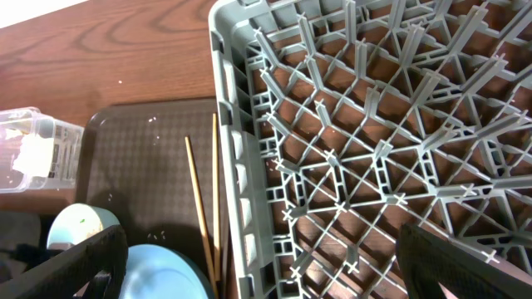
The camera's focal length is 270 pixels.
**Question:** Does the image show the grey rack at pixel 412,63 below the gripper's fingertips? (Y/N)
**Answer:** N.

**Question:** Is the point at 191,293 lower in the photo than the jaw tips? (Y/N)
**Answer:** Y.

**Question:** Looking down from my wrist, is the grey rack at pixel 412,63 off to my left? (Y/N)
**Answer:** N

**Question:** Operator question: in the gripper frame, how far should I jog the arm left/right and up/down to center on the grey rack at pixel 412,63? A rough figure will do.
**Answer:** The gripper should go 18cm right and 3cm up.

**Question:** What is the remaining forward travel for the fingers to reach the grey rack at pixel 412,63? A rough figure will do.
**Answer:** Looks like 27cm.

